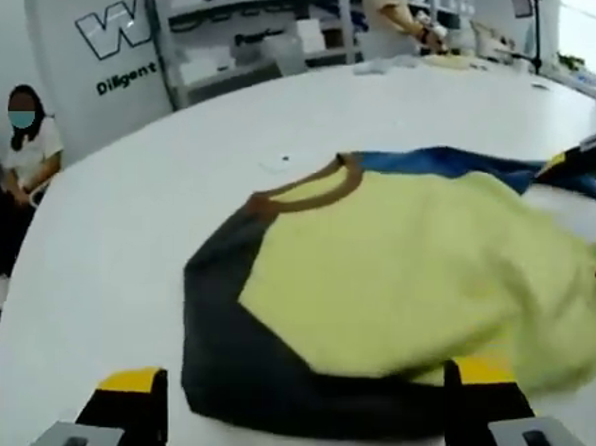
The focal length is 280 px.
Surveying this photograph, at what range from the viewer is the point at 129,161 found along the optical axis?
1.716ft

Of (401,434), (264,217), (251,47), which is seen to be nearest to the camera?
(401,434)

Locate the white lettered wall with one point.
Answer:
(67, 10)

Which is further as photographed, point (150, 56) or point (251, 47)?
point (251, 47)

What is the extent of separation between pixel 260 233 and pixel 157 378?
0.604 feet

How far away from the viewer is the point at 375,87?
682 mm

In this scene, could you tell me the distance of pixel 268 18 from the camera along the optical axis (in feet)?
7.373

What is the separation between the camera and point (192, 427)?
13.4cm

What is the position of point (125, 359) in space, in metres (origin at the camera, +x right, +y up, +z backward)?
(-0.137, -0.105, -0.175)

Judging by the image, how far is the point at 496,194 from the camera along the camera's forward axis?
24.2 cm

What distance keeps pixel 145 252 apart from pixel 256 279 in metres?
0.143

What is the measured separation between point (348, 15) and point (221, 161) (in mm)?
2372

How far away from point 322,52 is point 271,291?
2.397 m

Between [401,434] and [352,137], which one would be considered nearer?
[401,434]

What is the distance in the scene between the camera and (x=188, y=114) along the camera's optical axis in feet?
2.415

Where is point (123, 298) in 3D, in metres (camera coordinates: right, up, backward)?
(-0.165, -0.069, -0.226)

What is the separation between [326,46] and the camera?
221.4cm

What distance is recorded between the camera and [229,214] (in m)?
0.303
